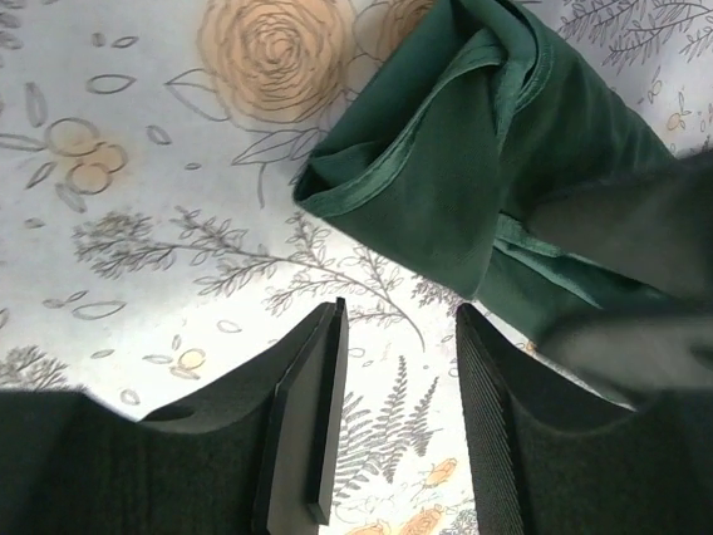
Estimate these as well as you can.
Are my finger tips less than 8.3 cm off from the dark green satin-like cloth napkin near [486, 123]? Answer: yes
